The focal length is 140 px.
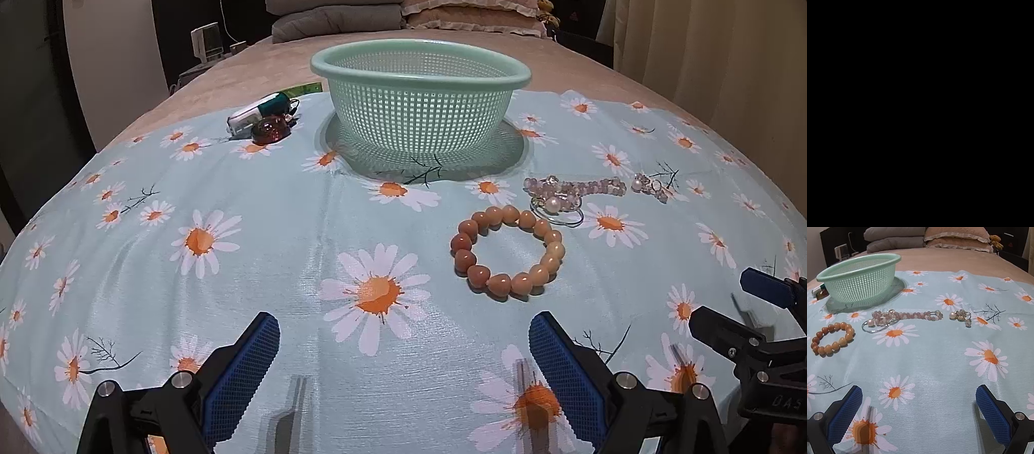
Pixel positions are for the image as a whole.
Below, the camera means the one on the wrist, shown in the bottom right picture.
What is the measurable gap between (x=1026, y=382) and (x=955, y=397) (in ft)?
0.303

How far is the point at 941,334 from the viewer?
7.63 inches

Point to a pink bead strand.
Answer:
[908, 315]

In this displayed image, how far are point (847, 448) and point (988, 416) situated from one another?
0.417 feet

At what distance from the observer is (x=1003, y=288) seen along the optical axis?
1.049 ft

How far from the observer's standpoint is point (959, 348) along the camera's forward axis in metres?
0.170

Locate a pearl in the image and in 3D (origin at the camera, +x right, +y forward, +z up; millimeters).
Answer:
(872,324), at (-78, 220, 26)

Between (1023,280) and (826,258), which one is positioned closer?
(1023,280)

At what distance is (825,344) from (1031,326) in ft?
1.190

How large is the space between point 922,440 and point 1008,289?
39.3 centimetres

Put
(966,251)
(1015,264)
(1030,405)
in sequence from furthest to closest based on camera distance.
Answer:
(1015,264)
(966,251)
(1030,405)

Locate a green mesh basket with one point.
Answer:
[858,263]

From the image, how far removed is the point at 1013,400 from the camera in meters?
0.113

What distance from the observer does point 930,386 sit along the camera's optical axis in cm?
13.5

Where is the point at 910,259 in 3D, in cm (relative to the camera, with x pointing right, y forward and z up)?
(-4.6, 60.7, 39.9)

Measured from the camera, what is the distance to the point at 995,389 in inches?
4.86

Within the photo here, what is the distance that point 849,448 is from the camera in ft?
0.296

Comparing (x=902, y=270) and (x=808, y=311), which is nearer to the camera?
(x=808, y=311)

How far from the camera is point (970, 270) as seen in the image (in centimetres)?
43.4

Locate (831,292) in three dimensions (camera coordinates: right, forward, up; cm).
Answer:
(-19.0, 24.8, 10.6)
